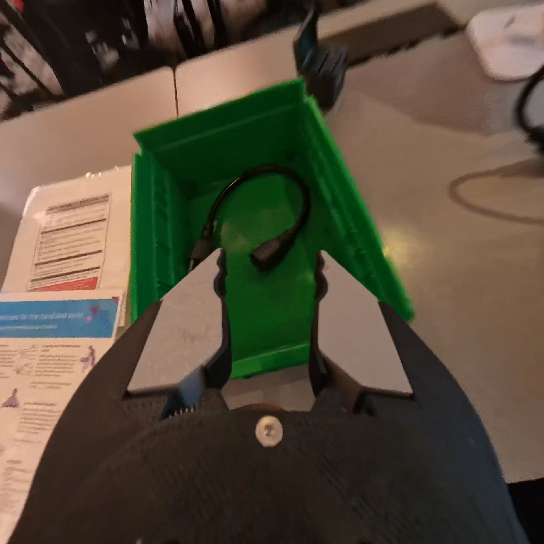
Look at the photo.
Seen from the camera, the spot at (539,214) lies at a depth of 0.265 m.
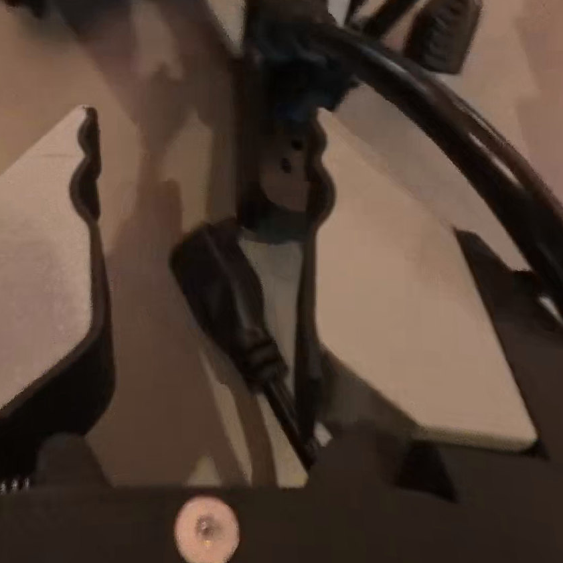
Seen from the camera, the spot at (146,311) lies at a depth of 0.230 m.
